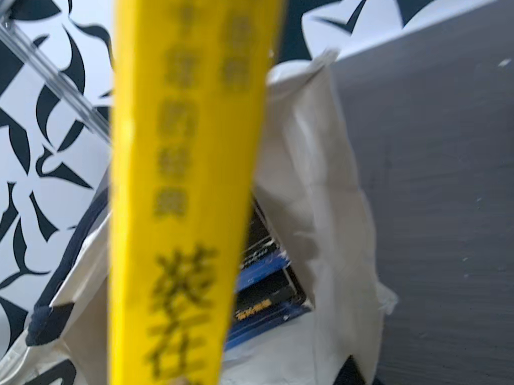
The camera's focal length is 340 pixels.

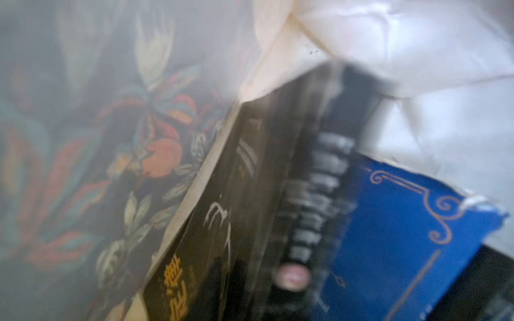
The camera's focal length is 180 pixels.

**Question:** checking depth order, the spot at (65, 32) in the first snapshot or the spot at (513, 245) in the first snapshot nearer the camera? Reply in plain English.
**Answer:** Between the spot at (65, 32) in the first snapshot and the spot at (513, 245) in the first snapshot, the one that comes first in depth is the spot at (513, 245) in the first snapshot.

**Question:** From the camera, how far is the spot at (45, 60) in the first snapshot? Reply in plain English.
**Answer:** Relative to the camera, the spot at (45, 60) in the first snapshot sits at a depth of 71.0 centimetres.

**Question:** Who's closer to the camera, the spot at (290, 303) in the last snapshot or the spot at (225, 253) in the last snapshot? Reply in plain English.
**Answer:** In the comparison between the spot at (290, 303) in the last snapshot and the spot at (225, 253) in the last snapshot, the closer to the camera is the spot at (290, 303) in the last snapshot.

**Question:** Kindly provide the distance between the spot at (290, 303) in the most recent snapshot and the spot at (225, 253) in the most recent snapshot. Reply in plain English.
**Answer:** The distance from the spot at (290, 303) in the most recent snapshot to the spot at (225, 253) in the most recent snapshot is 3.2 centimetres.

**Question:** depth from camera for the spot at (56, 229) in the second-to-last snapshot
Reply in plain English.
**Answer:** The spot at (56, 229) in the second-to-last snapshot is at a depth of 71.3 centimetres.

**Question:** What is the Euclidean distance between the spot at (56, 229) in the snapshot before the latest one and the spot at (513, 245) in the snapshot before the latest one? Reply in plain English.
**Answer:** The straight-line distance between the spot at (56, 229) in the snapshot before the latest one and the spot at (513, 245) in the snapshot before the latest one is 76.6 centimetres.

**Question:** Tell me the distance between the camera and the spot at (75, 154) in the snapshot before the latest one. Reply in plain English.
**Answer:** Relative to the camera, the spot at (75, 154) in the snapshot before the latest one sits at a depth of 77.2 centimetres.

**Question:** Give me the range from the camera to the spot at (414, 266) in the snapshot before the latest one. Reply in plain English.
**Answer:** The depth at the spot at (414, 266) in the snapshot before the latest one is 36.5 centimetres.

